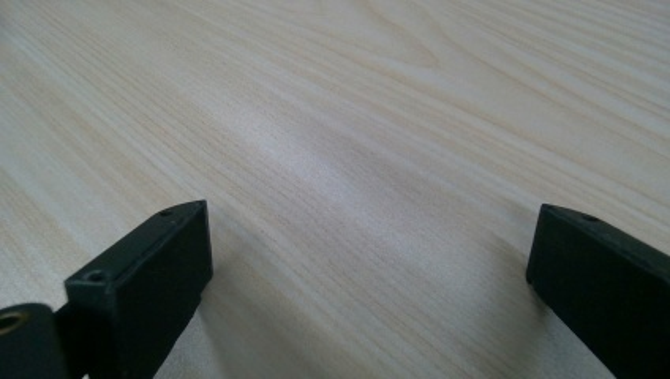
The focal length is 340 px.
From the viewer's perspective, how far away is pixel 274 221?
11.0 centimetres

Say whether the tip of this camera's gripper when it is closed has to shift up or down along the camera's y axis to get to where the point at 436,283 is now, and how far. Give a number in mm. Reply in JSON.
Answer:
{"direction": "down", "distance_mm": 21}

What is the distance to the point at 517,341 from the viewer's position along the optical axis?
0.309 ft

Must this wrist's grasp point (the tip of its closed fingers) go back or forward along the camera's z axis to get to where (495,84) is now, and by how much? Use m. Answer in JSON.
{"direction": "forward", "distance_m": 0.023}

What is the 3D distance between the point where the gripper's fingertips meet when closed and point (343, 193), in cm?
0.8

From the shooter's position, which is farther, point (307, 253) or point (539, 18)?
point (539, 18)

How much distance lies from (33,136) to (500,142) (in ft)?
0.553

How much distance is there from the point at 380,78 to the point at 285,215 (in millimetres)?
68

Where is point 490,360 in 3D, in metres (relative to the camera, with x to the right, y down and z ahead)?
(0.042, 0.046, 0.092)

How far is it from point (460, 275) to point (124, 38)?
0.533ft

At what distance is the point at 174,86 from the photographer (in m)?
0.134

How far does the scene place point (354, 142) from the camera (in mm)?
123

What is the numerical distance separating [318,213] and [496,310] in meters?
0.060

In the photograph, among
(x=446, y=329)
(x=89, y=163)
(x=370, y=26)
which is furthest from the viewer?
(x=370, y=26)

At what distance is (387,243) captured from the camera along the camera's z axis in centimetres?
10.7

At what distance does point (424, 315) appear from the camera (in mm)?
98

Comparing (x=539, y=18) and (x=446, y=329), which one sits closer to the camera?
(x=446, y=329)

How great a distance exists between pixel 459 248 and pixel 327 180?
0.047 meters

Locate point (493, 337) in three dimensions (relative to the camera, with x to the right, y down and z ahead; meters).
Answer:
(0.044, 0.041, 0.095)

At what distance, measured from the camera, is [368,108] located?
130 mm

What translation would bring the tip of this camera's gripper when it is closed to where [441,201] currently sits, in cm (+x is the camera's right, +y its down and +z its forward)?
(2.6, -0.3, 0.1)

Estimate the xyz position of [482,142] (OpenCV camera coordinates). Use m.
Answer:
(0.053, -0.017, 0.123)

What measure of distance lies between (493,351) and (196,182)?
0.104m

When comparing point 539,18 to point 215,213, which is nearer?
point 215,213

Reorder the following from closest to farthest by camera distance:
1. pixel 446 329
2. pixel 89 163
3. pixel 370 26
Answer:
pixel 446 329, pixel 89 163, pixel 370 26

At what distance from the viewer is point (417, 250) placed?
0.348 feet

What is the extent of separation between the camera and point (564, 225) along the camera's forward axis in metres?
0.075
